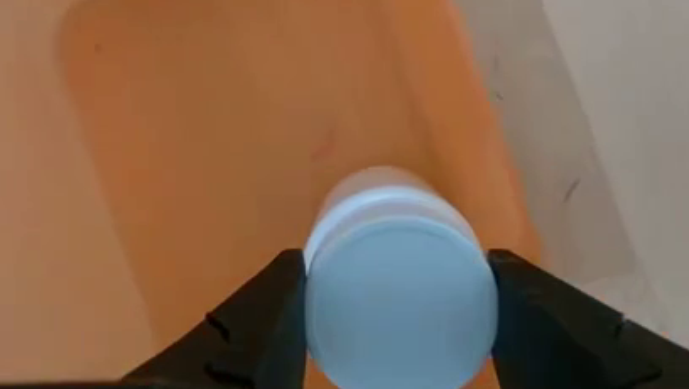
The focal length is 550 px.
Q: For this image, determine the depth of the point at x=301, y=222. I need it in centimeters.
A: 16.8cm.
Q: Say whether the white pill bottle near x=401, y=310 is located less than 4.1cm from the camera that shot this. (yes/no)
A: No.
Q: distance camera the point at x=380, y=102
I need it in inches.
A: 6.4in.
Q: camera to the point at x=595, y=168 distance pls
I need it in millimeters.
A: 156mm.
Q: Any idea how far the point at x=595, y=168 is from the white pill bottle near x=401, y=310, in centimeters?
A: 9.6cm.
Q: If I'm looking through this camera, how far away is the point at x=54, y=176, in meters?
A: 0.178m.
